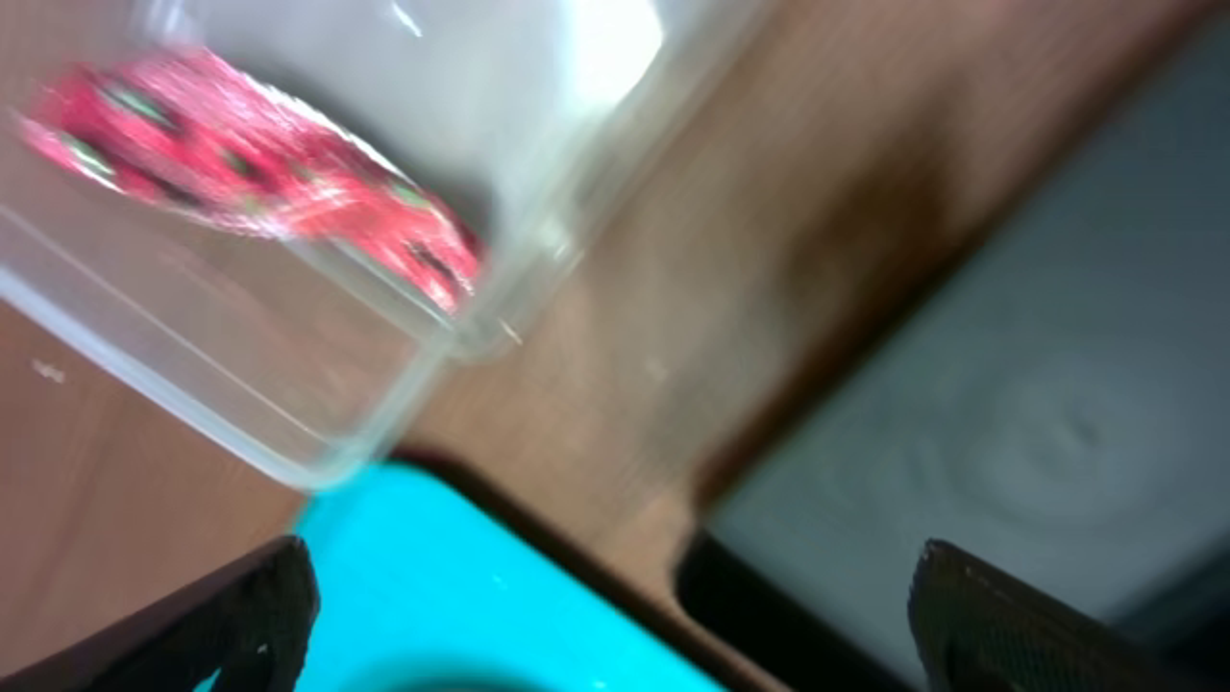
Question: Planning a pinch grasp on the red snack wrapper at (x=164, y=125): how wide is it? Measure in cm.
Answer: 5.0 centimeters

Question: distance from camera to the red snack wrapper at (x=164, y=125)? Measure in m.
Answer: 0.198 meters

